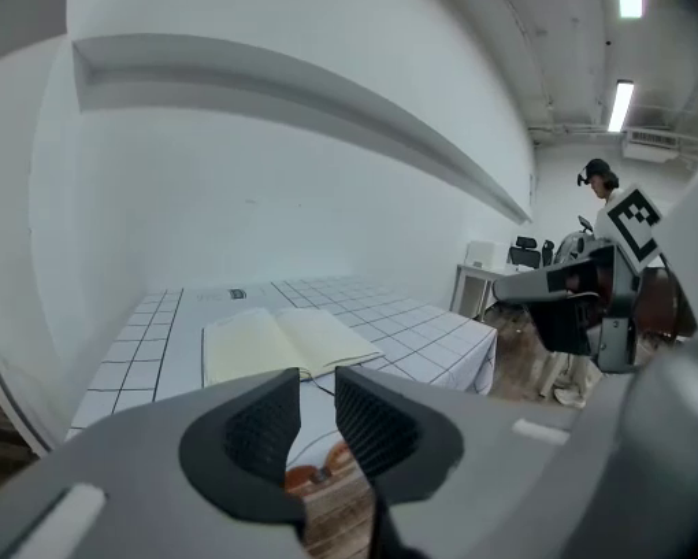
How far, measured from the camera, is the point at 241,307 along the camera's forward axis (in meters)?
0.48

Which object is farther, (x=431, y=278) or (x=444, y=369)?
(x=431, y=278)

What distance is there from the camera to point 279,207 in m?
0.65

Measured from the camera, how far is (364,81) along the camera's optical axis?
537 millimetres

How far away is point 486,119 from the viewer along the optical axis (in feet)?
3.94

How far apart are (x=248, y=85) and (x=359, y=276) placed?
839 mm

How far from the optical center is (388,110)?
695 mm

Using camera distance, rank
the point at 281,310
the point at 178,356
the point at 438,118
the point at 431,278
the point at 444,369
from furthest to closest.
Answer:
the point at 431,278, the point at 438,118, the point at 281,310, the point at 444,369, the point at 178,356

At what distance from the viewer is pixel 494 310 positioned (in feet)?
8.83

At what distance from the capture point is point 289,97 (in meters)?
0.54

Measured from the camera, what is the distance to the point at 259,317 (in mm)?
417

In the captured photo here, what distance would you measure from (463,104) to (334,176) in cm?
102.1

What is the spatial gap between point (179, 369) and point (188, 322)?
163 mm

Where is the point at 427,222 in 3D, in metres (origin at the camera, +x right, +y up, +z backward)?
(0.476, 0.336, -1.193)

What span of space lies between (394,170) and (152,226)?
3.281ft

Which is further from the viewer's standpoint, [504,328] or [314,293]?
[504,328]

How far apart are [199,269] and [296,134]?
555 millimetres

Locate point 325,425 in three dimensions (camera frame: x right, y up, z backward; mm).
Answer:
(-24, -170, -212)

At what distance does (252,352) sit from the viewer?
0.32 metres

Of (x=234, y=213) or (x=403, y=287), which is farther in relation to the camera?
(x=403, y=287)

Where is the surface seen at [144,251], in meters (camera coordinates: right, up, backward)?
(-0.579, 0.076, -0.419)

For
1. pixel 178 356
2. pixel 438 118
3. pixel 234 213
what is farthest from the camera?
pixel 438 118

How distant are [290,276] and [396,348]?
49.1 cm
